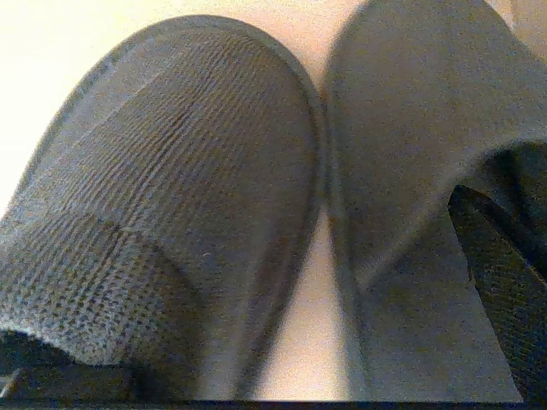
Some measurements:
### What's the distance from my viewpoint to the point at (314, 17)?
(a) 2.9 inches
(b) 6.0 inches
b

### So how far away from us is the point at (15, 47) in this picture?
(a) 13.2 inches
(b) 5.5 inches
(c) 8.5 inches
(d) 3.6 inches
b

### I'm wondering how far the point at (314, 17) is from the point at (15, 47).
(a) 4.6 inches
(b) 20.8 inches
(c) 44.1 inches
(d) 9.8 inches
a

### In this picture, how far from the camera is the point at (3, 42)?
(a) 5.5 inches
(b) 8.6 inches
a

### Could you estimate how far the point at (21, 46) is from the camera?
(a) 11.5 inches
(b) 5.5 inches
b

